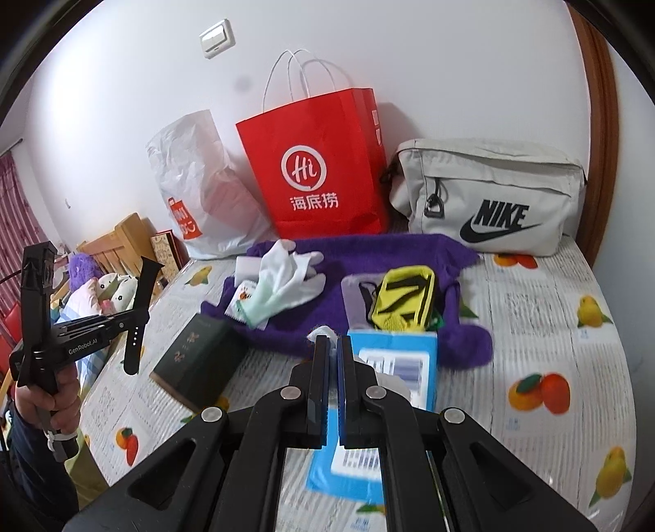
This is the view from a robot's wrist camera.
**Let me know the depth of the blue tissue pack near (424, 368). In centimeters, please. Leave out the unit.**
19.4

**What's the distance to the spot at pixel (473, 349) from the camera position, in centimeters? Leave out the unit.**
23.2

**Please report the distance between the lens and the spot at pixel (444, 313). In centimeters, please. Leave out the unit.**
26.5

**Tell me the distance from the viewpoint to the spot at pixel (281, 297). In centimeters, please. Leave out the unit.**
33.2

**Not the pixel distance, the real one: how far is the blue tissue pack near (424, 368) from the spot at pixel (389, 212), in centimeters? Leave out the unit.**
33.5

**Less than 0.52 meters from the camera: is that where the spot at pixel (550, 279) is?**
yep

